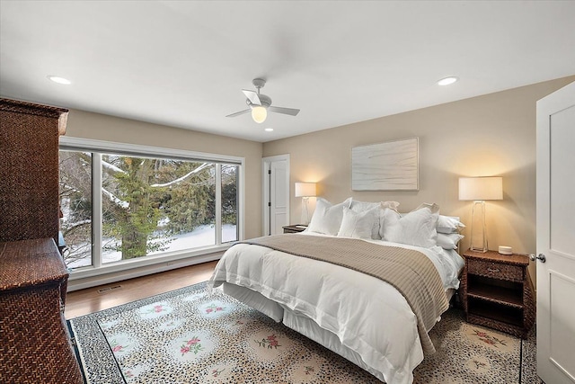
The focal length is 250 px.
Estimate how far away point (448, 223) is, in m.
2.951
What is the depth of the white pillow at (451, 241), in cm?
281.4
